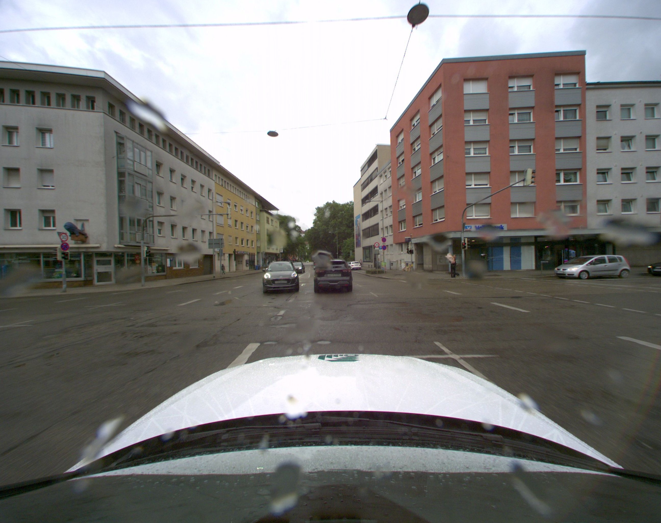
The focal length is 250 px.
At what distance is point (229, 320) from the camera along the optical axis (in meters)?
6.44

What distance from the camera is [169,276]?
26.0 metres

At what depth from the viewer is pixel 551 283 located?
13269 millimetres

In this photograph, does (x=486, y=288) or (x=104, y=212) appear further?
(x=104, y=212)

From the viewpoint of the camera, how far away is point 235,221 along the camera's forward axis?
43.0m

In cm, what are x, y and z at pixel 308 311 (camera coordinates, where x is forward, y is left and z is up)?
(732, 79, -150)

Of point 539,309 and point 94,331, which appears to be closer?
point 94,331

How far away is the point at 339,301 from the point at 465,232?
1666 cm

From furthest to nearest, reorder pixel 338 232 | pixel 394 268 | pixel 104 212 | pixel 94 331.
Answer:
pixel 338 232 > pixel 394 268 > pixel 104 212 > pixel 94 331

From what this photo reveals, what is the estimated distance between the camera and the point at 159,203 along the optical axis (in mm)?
25090

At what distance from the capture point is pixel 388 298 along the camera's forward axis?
941cm

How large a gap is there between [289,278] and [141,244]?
17.4m

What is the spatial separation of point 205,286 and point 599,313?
18.3 meters

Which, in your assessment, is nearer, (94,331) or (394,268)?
(94,331)

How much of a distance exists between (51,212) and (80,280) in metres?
5.36

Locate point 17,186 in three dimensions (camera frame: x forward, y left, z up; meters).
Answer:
(18.11, 23.22, 5.28)

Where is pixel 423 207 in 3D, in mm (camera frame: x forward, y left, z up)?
(26020, -9292, 5417)

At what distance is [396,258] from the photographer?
3378 cm

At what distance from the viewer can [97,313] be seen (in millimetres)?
7897

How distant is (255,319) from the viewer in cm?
650

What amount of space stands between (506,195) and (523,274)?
23.5 ft

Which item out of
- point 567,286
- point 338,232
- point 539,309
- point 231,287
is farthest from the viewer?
point 338,232

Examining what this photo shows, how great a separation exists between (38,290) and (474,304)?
2697cm
